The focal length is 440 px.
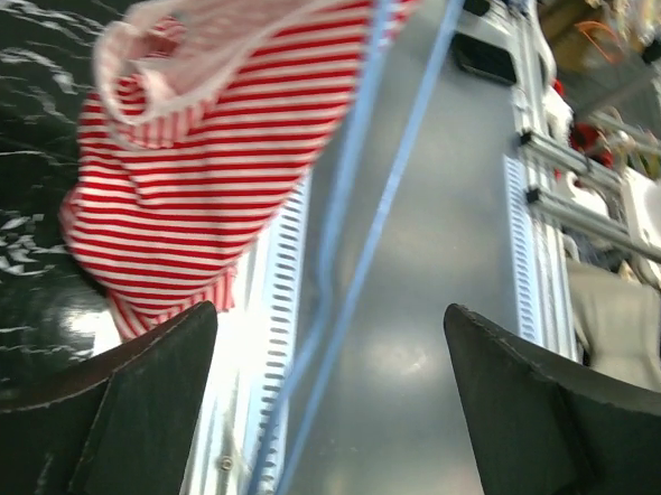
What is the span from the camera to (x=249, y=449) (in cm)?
38.1

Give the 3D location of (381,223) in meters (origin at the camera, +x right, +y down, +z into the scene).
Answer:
(0.062, -0.029, 0.531)

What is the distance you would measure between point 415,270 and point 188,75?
0.347 meters

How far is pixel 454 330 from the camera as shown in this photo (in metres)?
0.143

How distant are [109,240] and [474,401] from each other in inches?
11.74

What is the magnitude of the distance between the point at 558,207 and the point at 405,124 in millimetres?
299

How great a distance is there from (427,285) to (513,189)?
26.4 centimetres

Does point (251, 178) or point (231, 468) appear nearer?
point (251, 178)

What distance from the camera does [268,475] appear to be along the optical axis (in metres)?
0.383

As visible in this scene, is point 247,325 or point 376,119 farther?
point 376,119

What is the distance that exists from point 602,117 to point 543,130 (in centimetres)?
118.2

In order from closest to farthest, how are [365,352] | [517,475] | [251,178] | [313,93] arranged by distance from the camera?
[517,475] → [313,93] → [251,178] → [365,352]

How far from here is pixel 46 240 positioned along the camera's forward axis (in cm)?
35.5

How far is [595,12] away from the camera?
85.08 inches

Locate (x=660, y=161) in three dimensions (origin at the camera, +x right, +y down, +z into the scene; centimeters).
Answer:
(141.1, -36.7, 182.4)

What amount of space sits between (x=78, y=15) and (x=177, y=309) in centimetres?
30.6

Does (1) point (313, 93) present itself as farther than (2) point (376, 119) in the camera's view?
No

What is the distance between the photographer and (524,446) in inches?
3.47

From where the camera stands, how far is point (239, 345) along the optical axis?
405mm

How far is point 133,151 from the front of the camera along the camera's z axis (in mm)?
311

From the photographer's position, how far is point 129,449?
0.287ft

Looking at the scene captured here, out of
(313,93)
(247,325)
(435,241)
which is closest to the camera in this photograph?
(313,93)

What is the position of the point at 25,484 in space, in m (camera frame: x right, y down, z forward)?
(-0.043, 0.033, 0.061)
